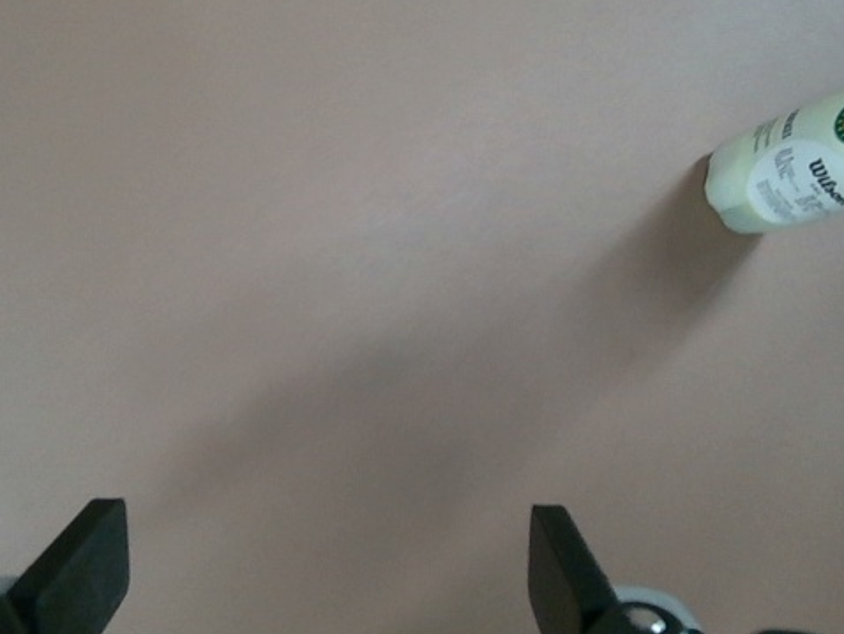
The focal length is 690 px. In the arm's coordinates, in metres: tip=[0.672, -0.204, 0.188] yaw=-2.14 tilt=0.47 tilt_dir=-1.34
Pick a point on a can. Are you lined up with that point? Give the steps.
Can: pixel (820, 168)
Going straight down, the gripper lands at: (228, 498)
Error right in the picture ~ 0.331 m
Error up in the picture ~ 0.182 m
Picture right, in the arm's axes = (cos(yaw), sin(yaw)) = (cos(-2.14), sin(-2.14)) = (-0.539, -0.842)
Picture up, in the arm's axes = (-sin(yaw), cos(yaw)) = (0.842, -0.539)
Move = error right * picture right + error up * picture up = 0.331 * (-0.539, -0.842) + 0.182 * (0.842, -0.539) = (-0.025, -0.377) m
New position = tip + move = (0.672, -0.204) + (-0.025, -0.377) = (0.647, -0.581) m
Distance to move = sqrt((-0.025)**2 + (-0.377)**2) = 0.378 m
Lined up (within 0.02 m)? 0.378 >= 0.02, so no
